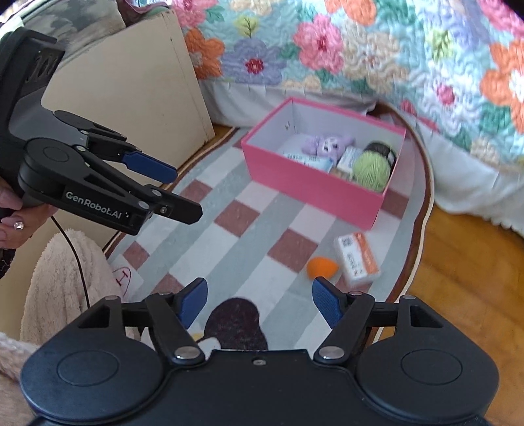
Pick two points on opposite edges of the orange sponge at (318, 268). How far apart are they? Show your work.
Real size ≈ 5.2 cm
Endpoints: (306, 268), (338, 268)
Apparent size = 338 - 306 = 32 px
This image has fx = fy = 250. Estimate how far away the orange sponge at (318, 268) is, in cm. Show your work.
Depth = focal length * real size / apparent size = 250 * 5.2 / 32 = 40.6 cm
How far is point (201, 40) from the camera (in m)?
0.461
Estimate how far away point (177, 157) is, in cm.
58.0
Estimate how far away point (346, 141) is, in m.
0.506
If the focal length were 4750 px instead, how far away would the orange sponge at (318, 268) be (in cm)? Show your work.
Depth = focal length * real size / apparent size = 4750 * 5.2 / 32 = 771.9 cm
